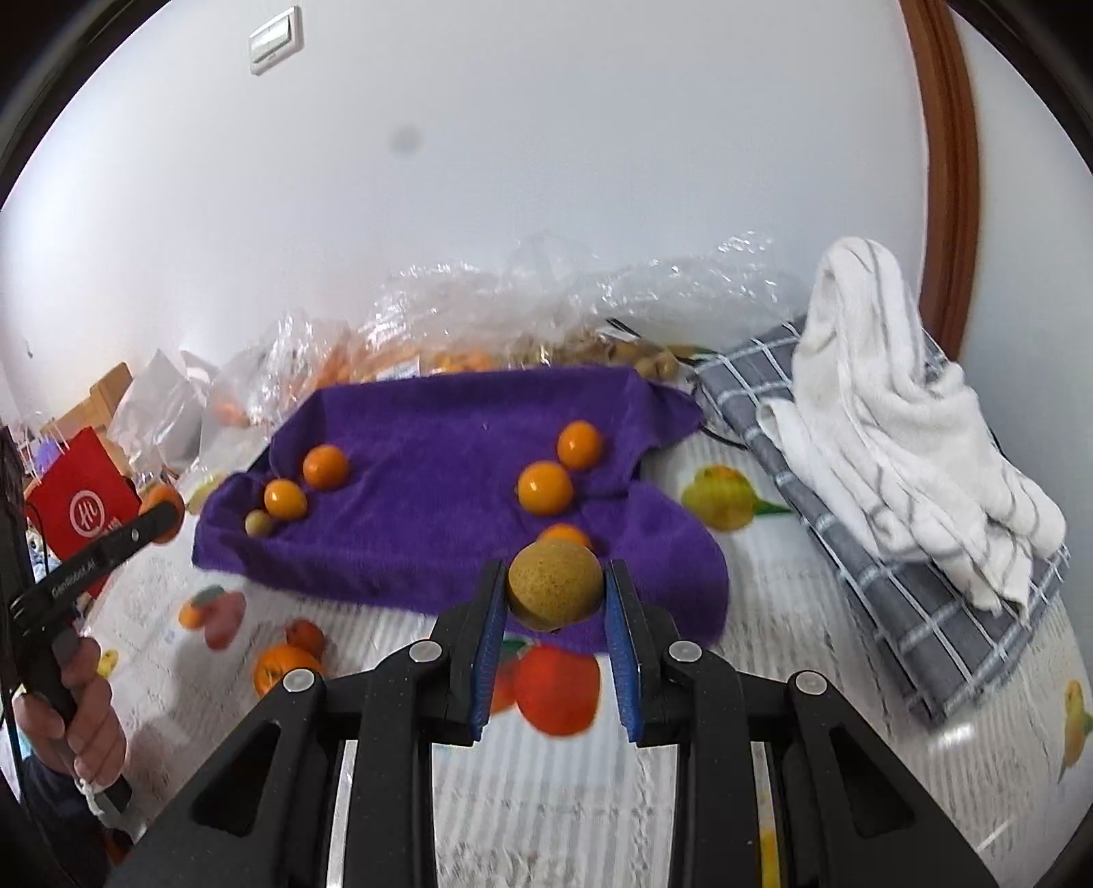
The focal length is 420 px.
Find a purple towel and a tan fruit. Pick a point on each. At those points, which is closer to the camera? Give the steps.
Purple towel: pixel (436, 437), depth: about 34.9 cm
Tan fruit: pixel (555, 584), depth: about 10.5 cm
Depths: 10.5 < 34.9
Closer: tan fruit
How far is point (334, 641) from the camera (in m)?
0.211
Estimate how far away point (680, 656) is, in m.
0.074
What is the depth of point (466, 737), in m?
0.062
